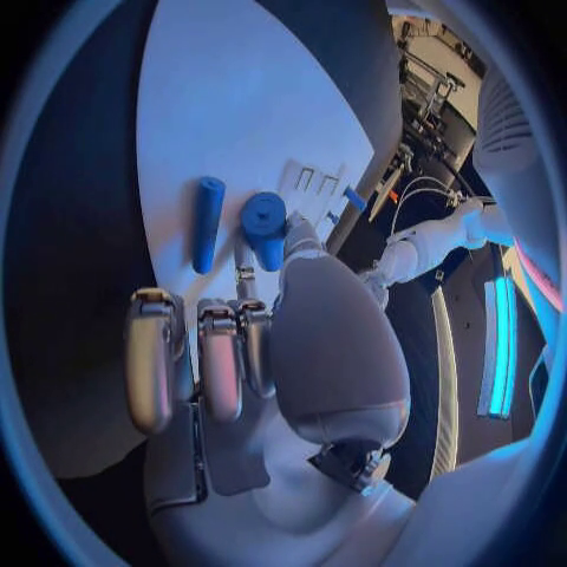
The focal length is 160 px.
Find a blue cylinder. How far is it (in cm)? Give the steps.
Position in the image: (207, 221)
Endpoints: (198, 272), (212, 178)
Size in the image = sqrt((212 - 198)^2 + (272 - 178)^2) = 95 px
Real size: about 5.1 cm
Distance = focal length * real size / size in the image = 160 * 5.1 / 95 = 8.6 cm
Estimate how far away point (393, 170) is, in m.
1.091
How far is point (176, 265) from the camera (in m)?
0.096
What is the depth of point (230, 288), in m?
0.173
